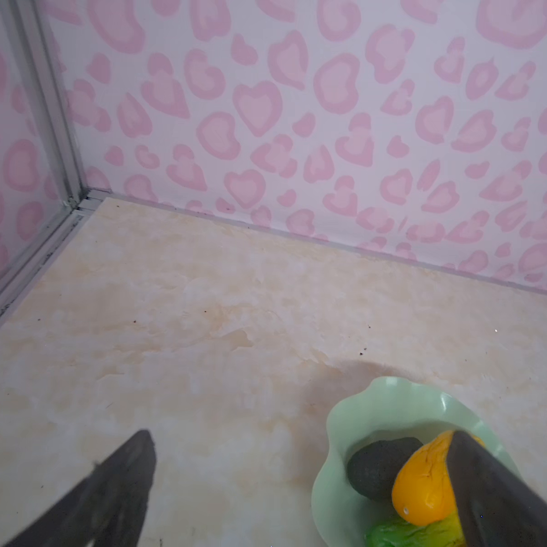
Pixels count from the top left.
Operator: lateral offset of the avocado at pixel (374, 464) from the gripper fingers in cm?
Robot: Right: 7.8 centimeters.
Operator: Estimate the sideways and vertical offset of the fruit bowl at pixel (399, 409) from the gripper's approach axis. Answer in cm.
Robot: Right: 11.8 centimeters, down: 20.0 centimeters.
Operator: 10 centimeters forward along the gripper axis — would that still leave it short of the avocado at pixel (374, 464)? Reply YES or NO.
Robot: YES.
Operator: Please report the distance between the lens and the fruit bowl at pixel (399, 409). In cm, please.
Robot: 35.1 centimeters.
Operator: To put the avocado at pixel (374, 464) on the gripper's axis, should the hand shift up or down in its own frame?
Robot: Down.
